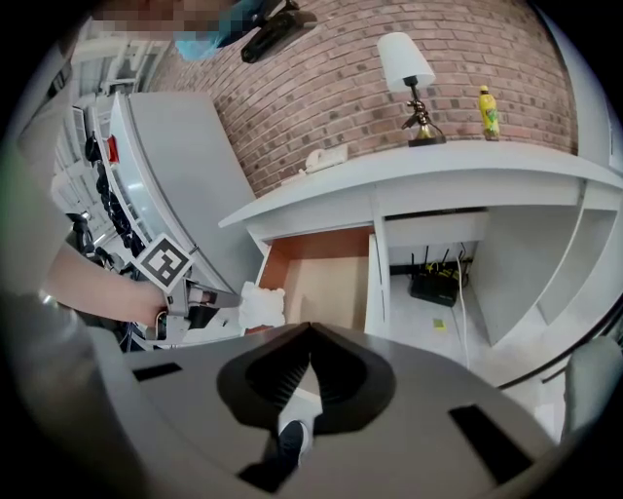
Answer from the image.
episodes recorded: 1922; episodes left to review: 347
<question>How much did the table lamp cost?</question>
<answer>The photo can't show that.</answer>
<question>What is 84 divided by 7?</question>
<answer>It is 12</answer>
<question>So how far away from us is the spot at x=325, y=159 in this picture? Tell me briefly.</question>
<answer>Looks like 20.7 inches.</answer>
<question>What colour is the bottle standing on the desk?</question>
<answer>Mostly yellow</answer>
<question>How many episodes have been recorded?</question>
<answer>1922 episodes have been recorded.</answer>
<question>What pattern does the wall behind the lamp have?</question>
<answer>It has a brick pattern with rows of reddish-brown blocks and lighter joints.</answer>
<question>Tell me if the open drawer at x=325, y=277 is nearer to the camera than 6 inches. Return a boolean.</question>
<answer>false</answer>
